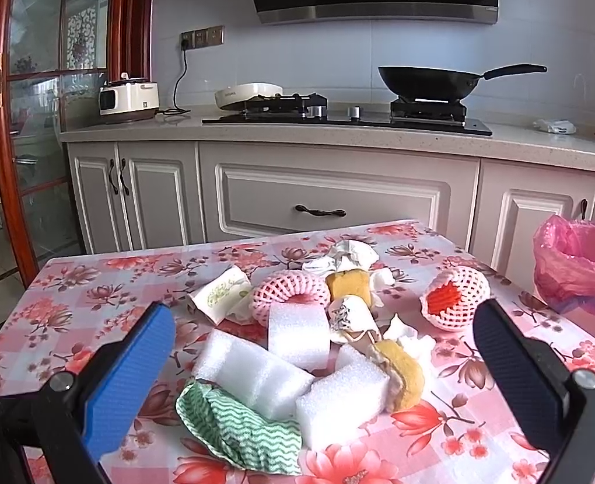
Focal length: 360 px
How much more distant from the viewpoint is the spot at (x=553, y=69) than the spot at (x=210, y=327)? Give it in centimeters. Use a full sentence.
The spot at (x=553, y=69) sits deeper in the scene than the spot at (x=210, y=327), by 48 centimetres.
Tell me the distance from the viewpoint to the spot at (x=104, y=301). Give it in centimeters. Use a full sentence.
The distance between the lens and the spot at (x=104, y=301) is 50 centimetres.
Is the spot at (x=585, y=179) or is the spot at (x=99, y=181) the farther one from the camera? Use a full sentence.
Ranking the spot at (x=585, y=179) and the spot at (x=99, y=181) by depth, the farther comes out as the spot at (x=99, y=181).
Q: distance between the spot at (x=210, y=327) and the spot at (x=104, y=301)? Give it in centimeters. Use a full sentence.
The distance separating the spot at (x=210, y=327) and the spot at (x=104, y=301) is roughly 19 centimetres.
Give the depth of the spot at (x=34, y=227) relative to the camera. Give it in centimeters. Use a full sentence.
The depth of the spot at (x=34, y=227) is 137 centimetres.
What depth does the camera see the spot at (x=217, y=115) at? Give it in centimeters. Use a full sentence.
Relative to the camera, the spot at (x=217, y=115) sits at a depth of 133 centimetres.
